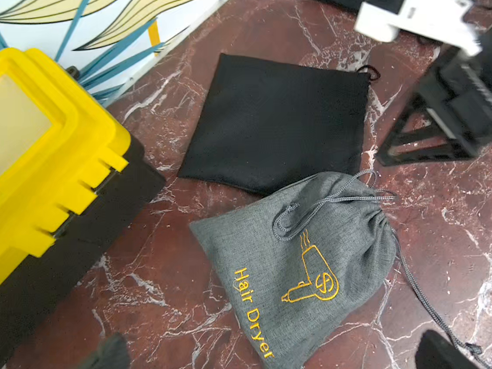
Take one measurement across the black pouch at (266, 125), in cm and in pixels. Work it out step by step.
Actual size: about 24.3 cm
Opposite edges: (200, 116), (362, 140)
Size in pixels = sqrt((362 - 200)^2 + (140 - 116)^2) = 164 px
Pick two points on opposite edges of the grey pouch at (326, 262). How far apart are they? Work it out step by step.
Actual size: about 19.1 cm
Opposite edges: (233, 309), (392, 230)
Size in pixels = sqrt((392 - 233)^2 + (309 - 230)^2) = 178 px
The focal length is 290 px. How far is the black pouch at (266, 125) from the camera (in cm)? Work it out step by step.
Distance from the camera = focal length * actual size / size in pixels = 290 * 24.3 / 164 = 43.0 cm
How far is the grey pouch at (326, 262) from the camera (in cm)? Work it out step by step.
Distance from the camera = focal length * actual size / size in pixels = 290 * 19.1 / 178 = 31.1 cm
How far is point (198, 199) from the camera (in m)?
0.426
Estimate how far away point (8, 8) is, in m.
0.354
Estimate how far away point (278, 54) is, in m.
0.488
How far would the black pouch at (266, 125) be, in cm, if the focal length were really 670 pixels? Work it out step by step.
Distance from the camera = focal length * actual size / size in pixels = 670 * 24.3 / 164 = 99.3 cm
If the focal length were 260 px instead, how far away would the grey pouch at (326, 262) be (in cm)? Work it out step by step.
Distance from the camera = focal length * actual size / size in pixels = 260 * 19.1 / 178 = 27.9 cm
